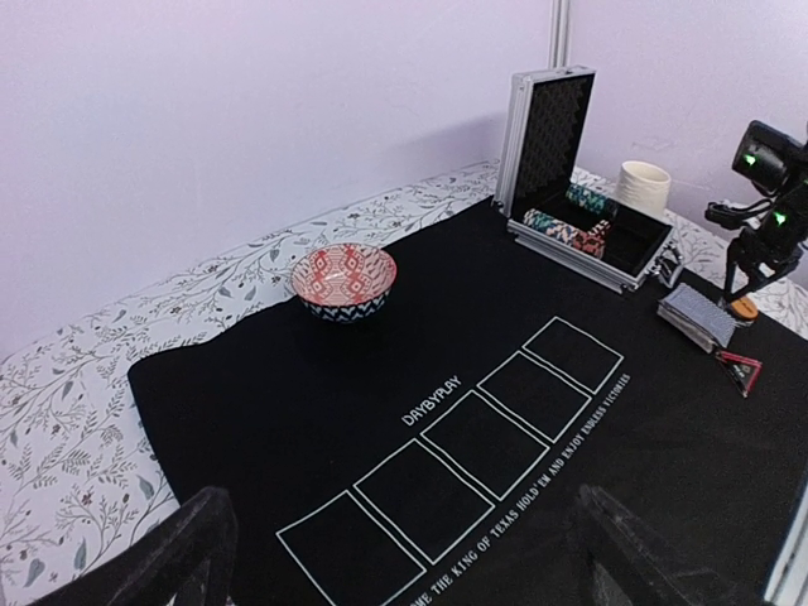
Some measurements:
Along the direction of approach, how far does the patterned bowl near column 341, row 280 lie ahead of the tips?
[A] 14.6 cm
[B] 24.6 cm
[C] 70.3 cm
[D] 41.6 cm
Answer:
D
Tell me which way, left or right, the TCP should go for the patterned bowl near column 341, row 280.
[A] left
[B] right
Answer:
A
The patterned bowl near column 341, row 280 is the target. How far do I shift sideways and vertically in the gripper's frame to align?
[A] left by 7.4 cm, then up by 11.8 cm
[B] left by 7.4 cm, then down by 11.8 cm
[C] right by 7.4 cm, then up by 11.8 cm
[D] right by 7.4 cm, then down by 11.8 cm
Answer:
B
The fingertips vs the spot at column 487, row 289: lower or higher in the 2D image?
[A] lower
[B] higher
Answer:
A
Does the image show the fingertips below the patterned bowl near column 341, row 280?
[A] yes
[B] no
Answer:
A
